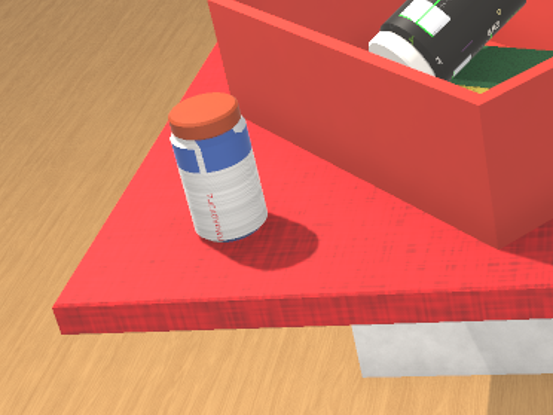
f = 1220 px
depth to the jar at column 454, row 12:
1.02 meters.
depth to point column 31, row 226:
2.68 meters.
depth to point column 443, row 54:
1.02 meters.
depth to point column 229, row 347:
2.15 meters.
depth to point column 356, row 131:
1.00 meters.
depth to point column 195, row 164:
0.95 meters.
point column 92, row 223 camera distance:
2.63 meters.
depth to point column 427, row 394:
1.93 meters.
